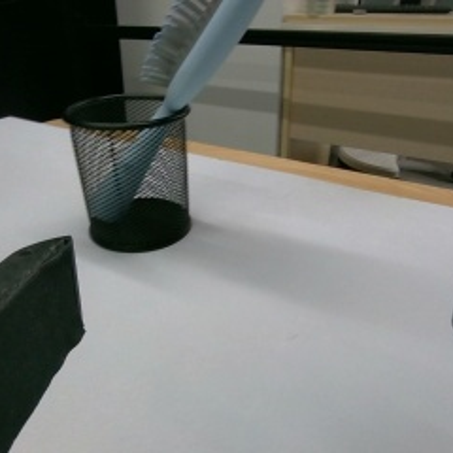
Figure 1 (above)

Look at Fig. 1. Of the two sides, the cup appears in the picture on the left.
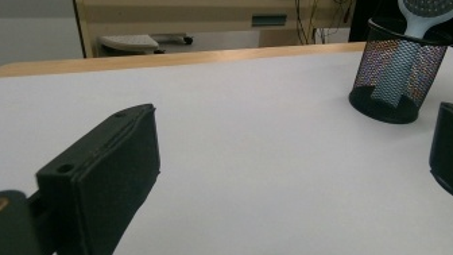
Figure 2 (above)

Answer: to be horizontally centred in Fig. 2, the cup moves left.
